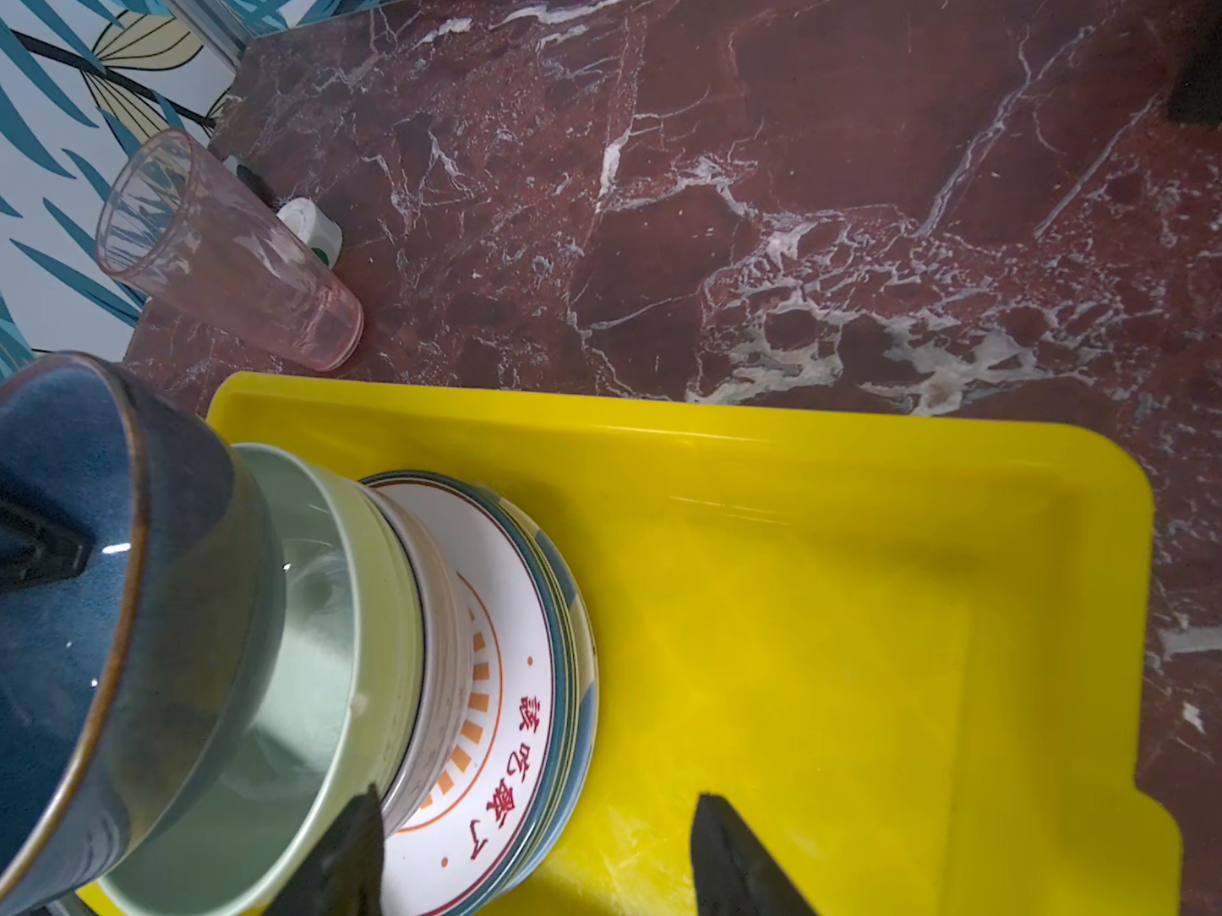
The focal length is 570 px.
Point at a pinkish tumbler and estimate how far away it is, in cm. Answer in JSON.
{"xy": [193, 241], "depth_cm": 30.0}
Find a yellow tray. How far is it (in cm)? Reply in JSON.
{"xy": [864, 589], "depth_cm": 23.4}
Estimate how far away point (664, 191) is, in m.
0.328
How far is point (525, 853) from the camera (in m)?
0.228
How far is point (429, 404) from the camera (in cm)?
23.8
